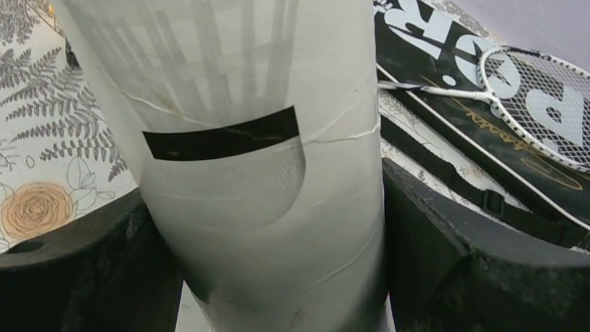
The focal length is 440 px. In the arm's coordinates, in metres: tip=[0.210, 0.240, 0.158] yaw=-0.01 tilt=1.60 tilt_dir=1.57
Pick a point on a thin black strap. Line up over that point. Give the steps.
Thin black strap: at (562, 234)
Where the gripper would land: (204, 309)
Error right in the picture ≈ 0.309 m
Error up in the picture ≈ 0.093 m
Picture right, in the arm's axes = (cos(yaw), sin(yaw)) = (cos(-0.01), sin(-0.01)) = (1.000, -0.010)
Picture up, in the arm's axes = (-sin(yaw), cos(yaw)) = (0.010, 1.000)
Move = error right × picture right + error up × picture up = 0.309 × (1.000, -0.010) + 0.093 × (0.010, 1.000) = (0.310, 0.090) m
Target = tip + move = (0.210, 0.240) + (0.310, 0.090) = (0.520, 0.330) m
Length of the move = √(0.310² + 0.090²) = 0.323 m
Lined up before the move (within 0.02 m)? 0.323 ≥ 0.02, so no
